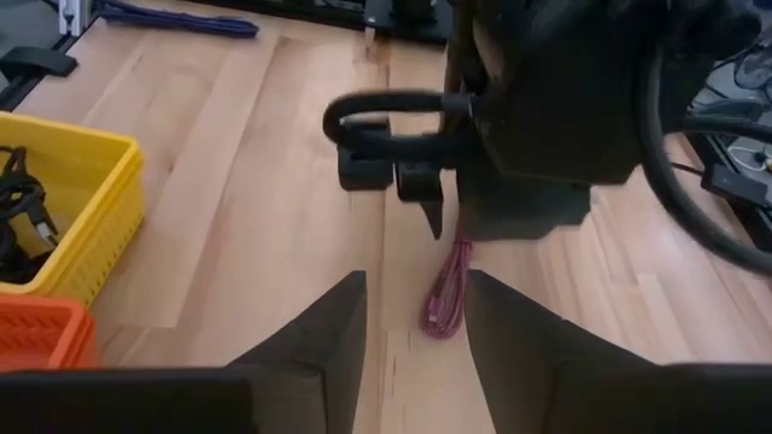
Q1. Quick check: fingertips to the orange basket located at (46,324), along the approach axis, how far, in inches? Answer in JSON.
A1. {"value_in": 2.9}

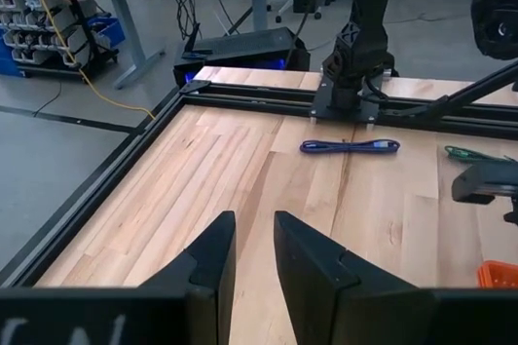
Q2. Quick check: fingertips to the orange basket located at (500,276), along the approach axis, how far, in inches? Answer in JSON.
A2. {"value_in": 6.8}

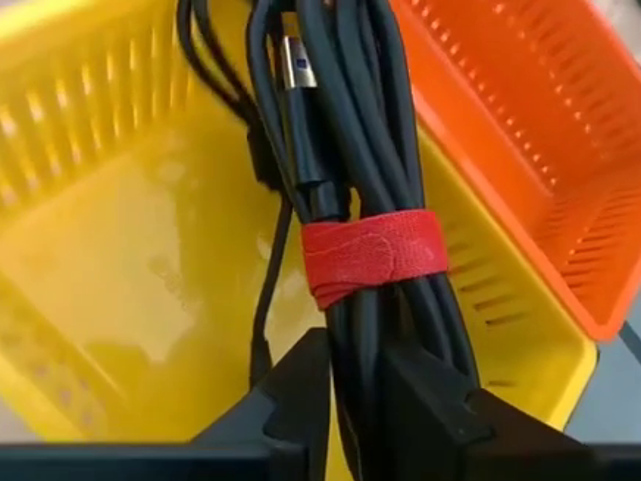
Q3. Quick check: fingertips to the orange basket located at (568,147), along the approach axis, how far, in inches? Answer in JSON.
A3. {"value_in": 4.9}

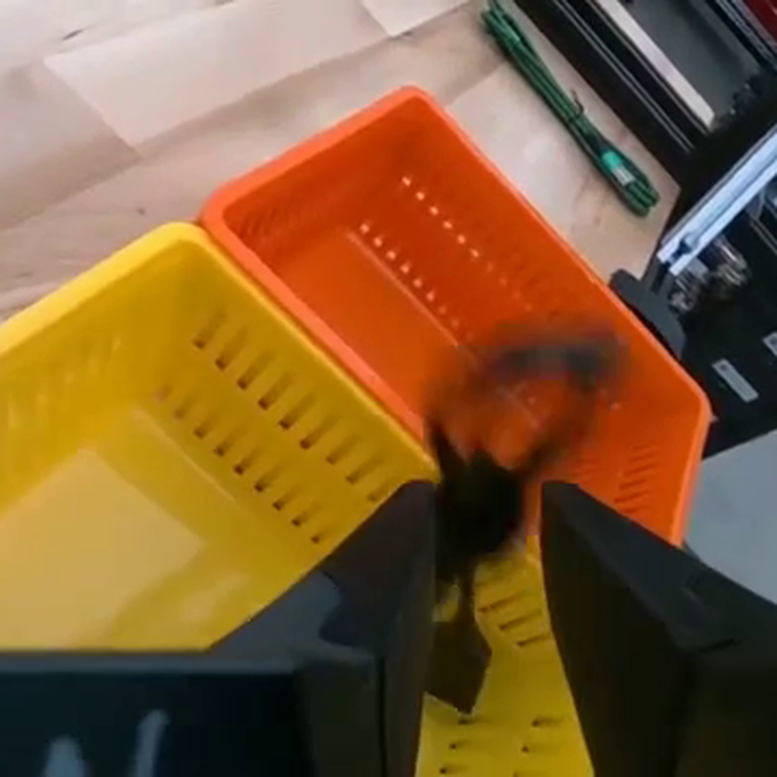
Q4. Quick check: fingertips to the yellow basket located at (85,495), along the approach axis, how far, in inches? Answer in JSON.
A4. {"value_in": 2.3}

